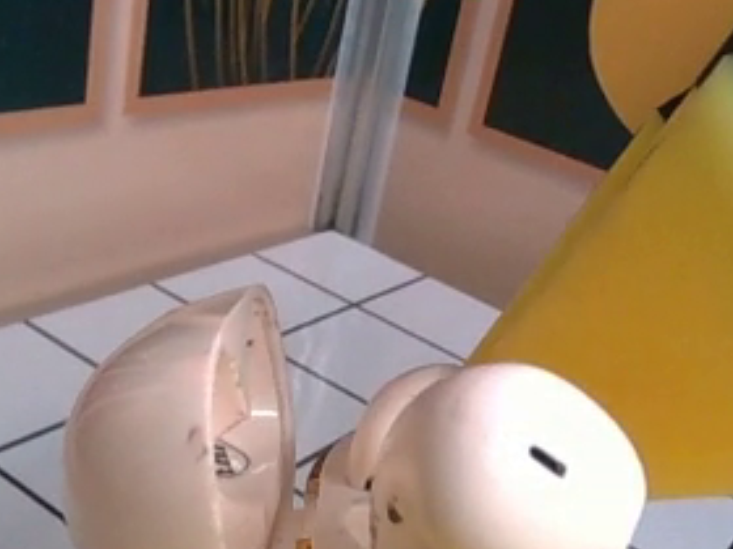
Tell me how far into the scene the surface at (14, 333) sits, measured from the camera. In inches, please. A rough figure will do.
24 inches
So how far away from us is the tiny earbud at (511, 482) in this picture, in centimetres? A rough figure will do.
6 centimetres
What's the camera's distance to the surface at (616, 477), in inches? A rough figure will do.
3 inches
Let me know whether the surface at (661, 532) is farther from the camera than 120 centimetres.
No
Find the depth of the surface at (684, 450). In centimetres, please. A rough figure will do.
8 centimetres
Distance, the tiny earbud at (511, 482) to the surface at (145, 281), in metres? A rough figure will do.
0.71 metres
